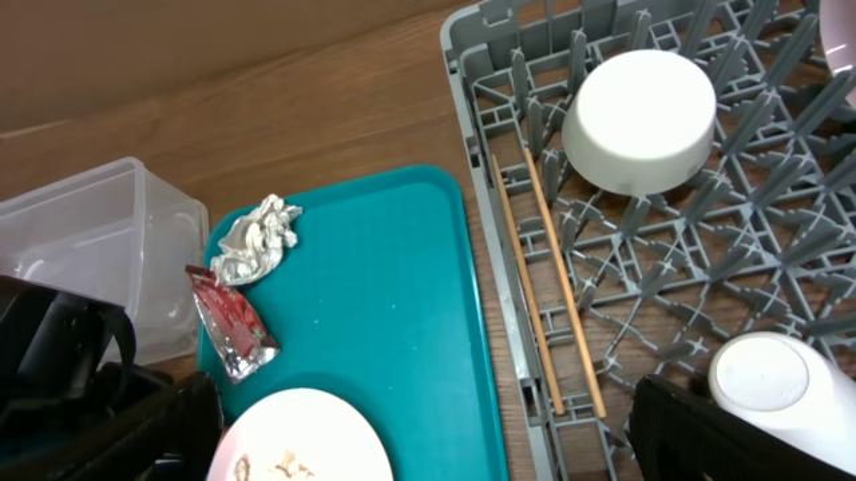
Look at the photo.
Q1. can u tell if the teal tray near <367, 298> is left or right of gripper
Tell me briefly.
A1. Confirmed: left.

Q2. can u tell if the silvery wrapper near <254, 245> is left or right of gripper
Tell me briefly.
A2. Confirmed: left.

Q3. can u tell if the red packet is left or right of gripper
Tell me briefly.
A3. Confirmed: left.

Q4. can u tell if the white bowl near <637, 127> is left or right of gripper
Tell me briefly.
A4. Confirmed: right.

